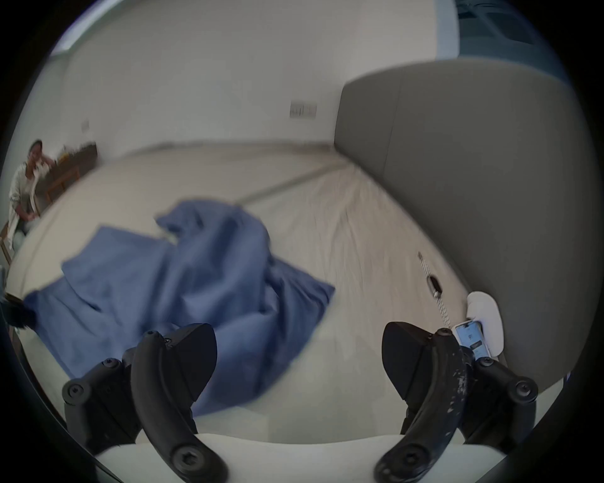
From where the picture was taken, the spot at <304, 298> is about 0.210 metres away.
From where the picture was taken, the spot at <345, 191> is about 0.509 metres away.
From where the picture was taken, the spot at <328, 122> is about 1.074 metres away.
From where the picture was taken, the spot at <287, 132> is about 1.106 metres away.
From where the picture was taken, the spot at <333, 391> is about 0.144 metres away.
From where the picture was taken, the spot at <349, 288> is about 0.249 metres away.
